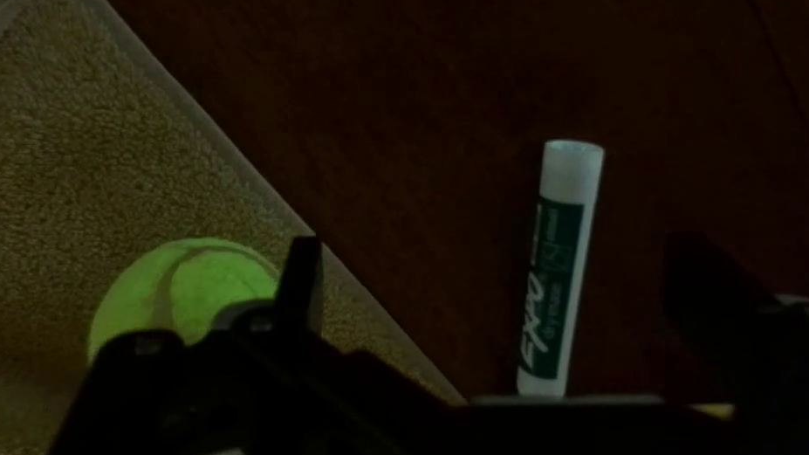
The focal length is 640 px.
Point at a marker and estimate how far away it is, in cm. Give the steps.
Position in the image: (571, 157)
Endpoints: (531, 265), (583, 272)
Span in pixels = √((583 - 531)² + (272 - 265)²) = 52 px
Real span ≈ 1.7 cm
Distance from the camera = focal length · real span / span in pixels = 640 · 1.7 / 52 = 20.9 cm
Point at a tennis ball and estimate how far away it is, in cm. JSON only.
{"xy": [202, 273], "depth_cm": 18.3}
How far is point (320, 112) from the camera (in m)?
0.212
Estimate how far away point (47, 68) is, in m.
0.201
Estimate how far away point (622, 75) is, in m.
0.207
